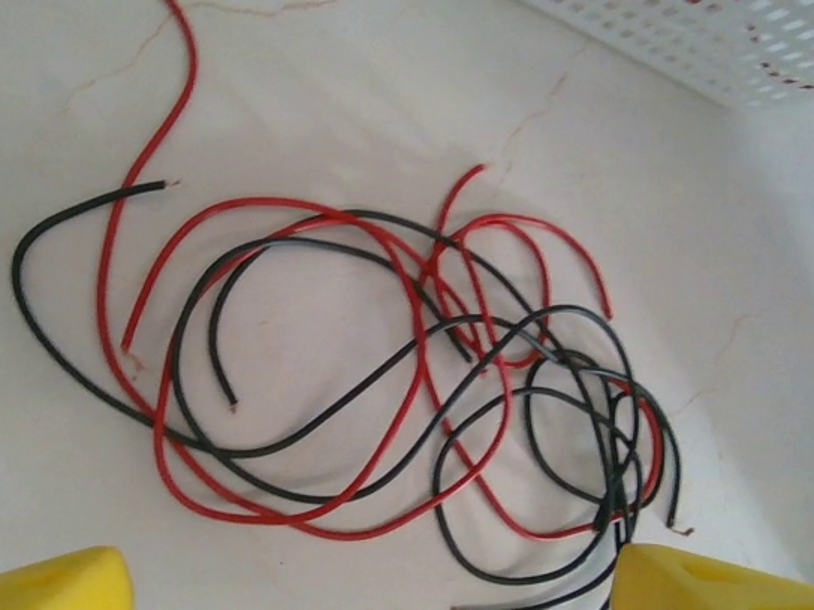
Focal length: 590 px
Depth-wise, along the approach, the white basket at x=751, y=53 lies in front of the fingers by 24.5 cm.
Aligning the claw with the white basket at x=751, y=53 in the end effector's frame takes 18.2 cm right and 8.3 cm up.
